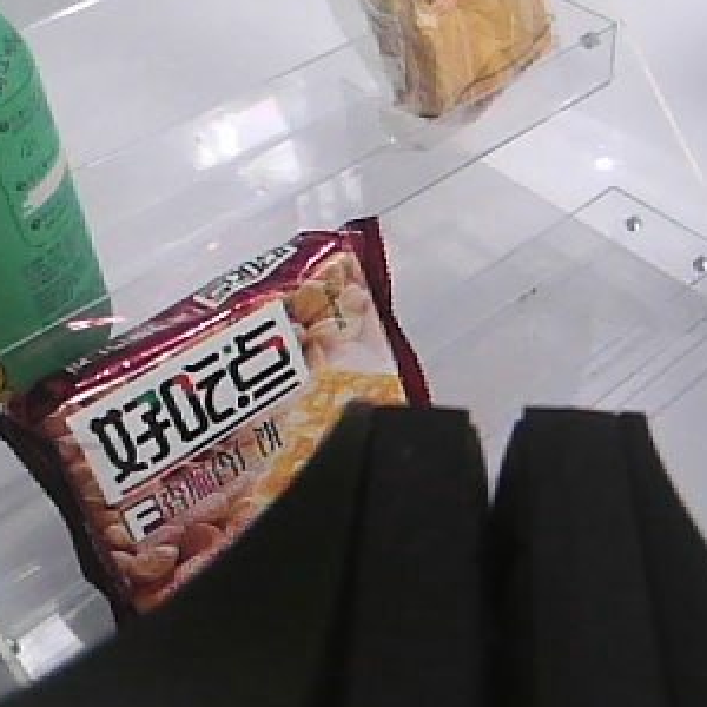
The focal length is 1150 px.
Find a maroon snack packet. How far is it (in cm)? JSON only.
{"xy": [168, 434], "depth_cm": 37.8}
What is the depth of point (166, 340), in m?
0.381
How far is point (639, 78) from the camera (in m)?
0.727
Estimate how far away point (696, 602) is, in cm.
8.4
